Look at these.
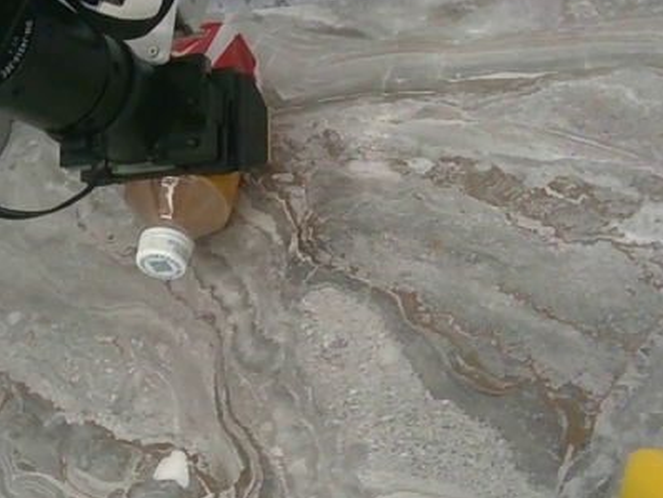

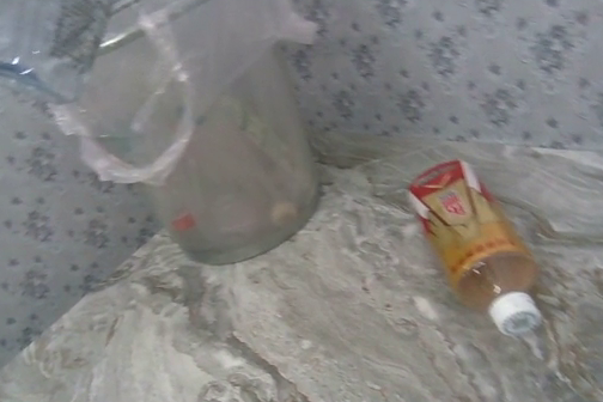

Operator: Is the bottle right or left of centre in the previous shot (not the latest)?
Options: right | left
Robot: left
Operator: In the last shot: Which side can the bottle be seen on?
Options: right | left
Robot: right
